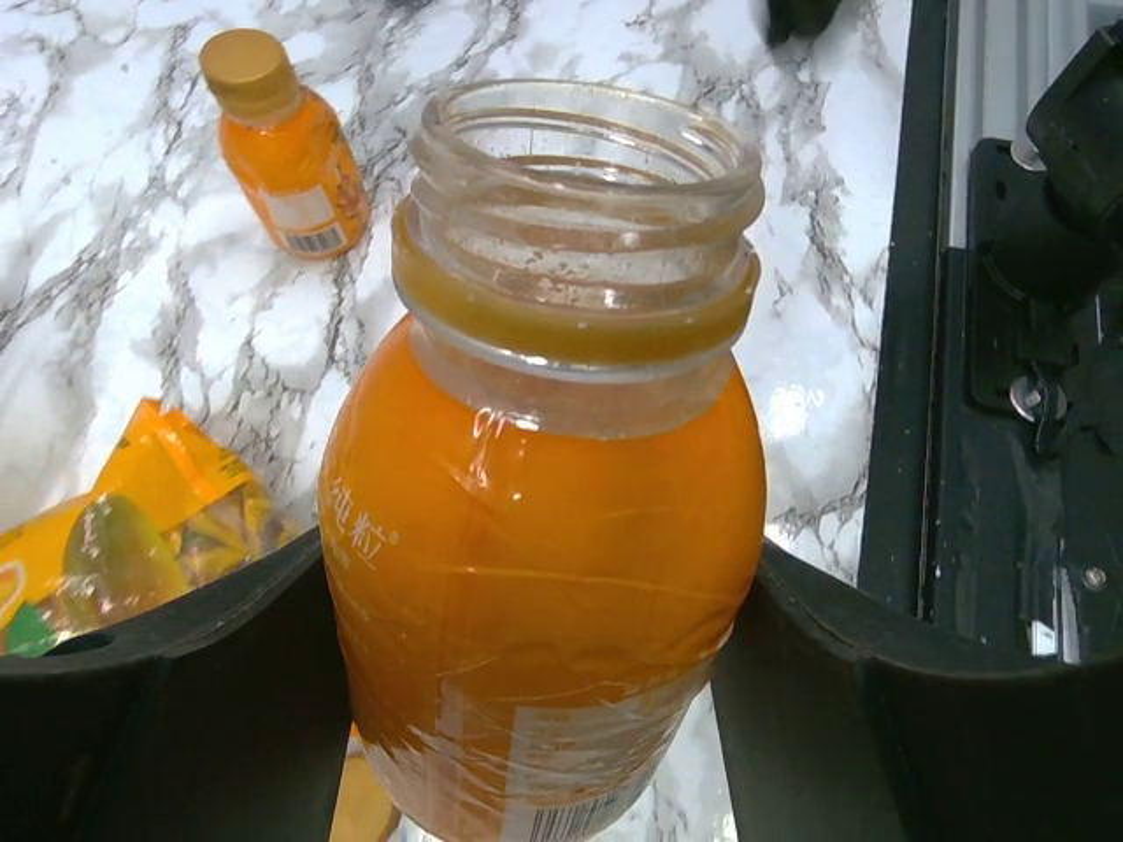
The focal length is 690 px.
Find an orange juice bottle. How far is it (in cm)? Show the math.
Location: (283, 141)
Endpoints: (230, 168), (335, 116)
Apparent size = √((335 - 230)² + (168 - 116)²) = 117 px
Physical size ≈ 6.2 cm
Distance = focal length × physical size / apparent size = 690 × 6.2 / 117 = 36.6 cm
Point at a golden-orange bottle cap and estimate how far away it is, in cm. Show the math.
Location: (248, 69)
Endpoints: (211, 89), (286, 56)
Apparent size = √((286 - 211)² + (89 - 56)²) = 82 px
Physical size ≈ 3.8 cm
Distance = focal length × physical size / apparent size = 690 × 3.8 / 82 = 32.0 cm
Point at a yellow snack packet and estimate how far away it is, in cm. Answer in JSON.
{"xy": [172, 516], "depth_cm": 29.5}
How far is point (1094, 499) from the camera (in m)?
0.355
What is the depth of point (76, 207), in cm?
43.4
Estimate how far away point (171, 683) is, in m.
0.070
